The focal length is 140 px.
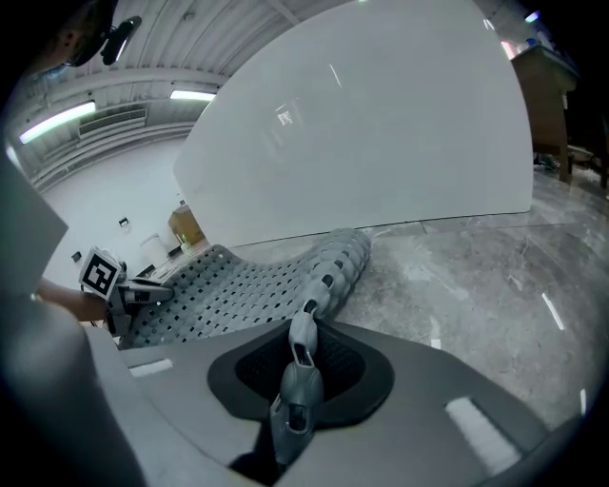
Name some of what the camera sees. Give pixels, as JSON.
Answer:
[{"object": "mat", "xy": [238, 286]}]

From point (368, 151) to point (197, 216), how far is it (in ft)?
2.84

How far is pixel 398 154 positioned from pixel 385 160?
0.03 metres

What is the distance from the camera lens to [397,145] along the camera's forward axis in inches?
8.65

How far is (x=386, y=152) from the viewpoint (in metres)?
0.24

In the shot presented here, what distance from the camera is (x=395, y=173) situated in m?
0.25

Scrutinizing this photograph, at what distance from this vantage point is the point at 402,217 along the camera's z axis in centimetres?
29.0

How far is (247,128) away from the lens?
0.32 m

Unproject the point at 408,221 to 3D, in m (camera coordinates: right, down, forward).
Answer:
(0.236, -0.057, 0.287)

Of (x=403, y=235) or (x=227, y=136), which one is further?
(x=227, y=136)

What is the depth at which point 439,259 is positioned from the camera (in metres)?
0.17

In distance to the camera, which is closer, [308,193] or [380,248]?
[380,248]

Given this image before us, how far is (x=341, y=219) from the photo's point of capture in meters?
0.36

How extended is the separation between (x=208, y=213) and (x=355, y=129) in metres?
0.70

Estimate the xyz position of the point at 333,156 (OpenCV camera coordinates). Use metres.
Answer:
(0.062, -0.198, 0.287)

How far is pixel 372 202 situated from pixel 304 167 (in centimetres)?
18.4

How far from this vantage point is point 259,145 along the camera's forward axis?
339 mm

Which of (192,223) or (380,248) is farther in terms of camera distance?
(192,223)
